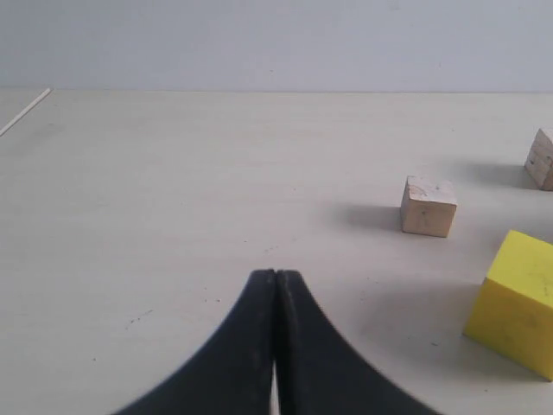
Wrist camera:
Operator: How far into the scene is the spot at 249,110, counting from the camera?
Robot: 61.3 centimeters
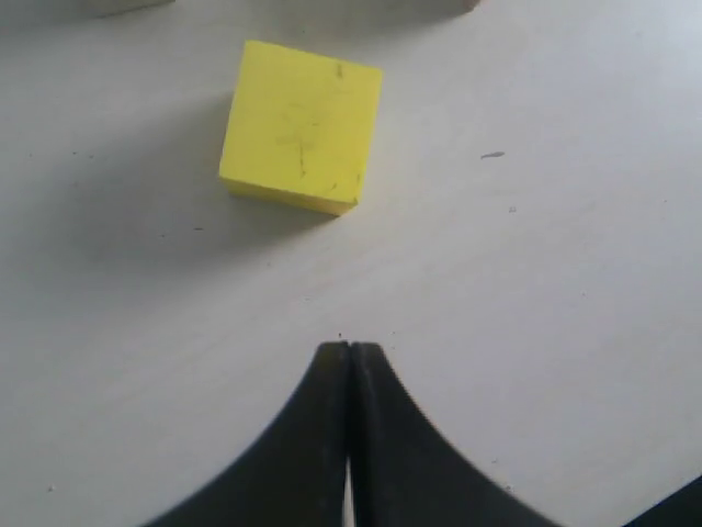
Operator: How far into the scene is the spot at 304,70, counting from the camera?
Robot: 23.2 centimeters
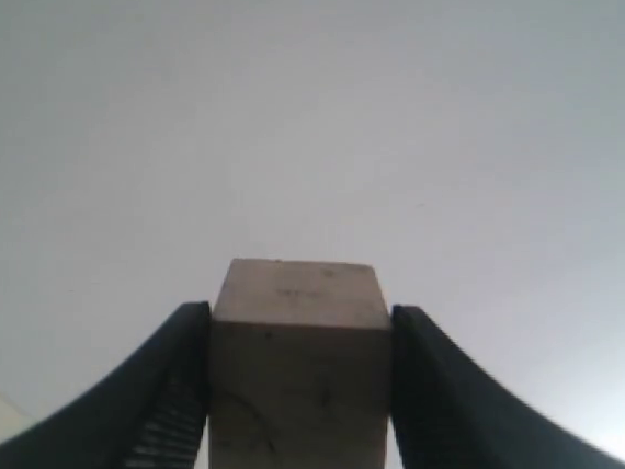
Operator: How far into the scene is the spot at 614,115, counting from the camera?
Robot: 43.0 centimeters
